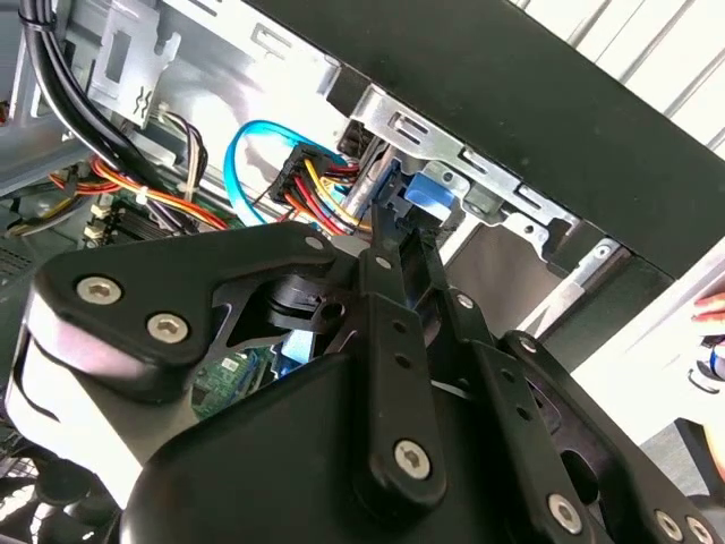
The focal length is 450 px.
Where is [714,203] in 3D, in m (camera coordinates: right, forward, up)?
(0.109, 0.136, 0.020)

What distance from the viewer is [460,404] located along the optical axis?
89 mm

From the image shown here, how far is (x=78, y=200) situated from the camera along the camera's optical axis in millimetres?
317

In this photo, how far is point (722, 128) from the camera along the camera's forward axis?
290mm

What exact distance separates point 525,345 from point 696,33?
269 millimetres

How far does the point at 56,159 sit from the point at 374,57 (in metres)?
0.213

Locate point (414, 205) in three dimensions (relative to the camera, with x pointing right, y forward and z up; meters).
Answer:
(0.020, 0.165, 0.024)

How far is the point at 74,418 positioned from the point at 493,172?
12.6 centimetres

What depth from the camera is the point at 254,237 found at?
10.2 cm

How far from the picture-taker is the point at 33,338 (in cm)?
7.0

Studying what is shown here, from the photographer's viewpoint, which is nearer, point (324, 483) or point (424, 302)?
point (324, 483)

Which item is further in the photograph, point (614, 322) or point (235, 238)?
point (614, 322)

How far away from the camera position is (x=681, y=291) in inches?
13.58

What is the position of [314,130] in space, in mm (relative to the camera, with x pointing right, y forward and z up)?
(-32, 307, 95)

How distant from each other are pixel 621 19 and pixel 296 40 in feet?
0.777

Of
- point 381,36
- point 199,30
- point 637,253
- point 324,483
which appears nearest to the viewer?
point 324,483

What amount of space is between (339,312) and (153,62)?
0.666 ft

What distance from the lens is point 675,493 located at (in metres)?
0.086

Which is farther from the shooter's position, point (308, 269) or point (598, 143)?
point (598, 143)

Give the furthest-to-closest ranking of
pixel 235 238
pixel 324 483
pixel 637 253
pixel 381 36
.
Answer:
pixel 637 253 > pixel 381 36 > pixel 235 238 > pixel 324 483

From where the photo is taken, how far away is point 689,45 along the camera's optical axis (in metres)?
0.269

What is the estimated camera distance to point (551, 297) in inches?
6.49

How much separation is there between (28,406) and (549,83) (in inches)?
5.59
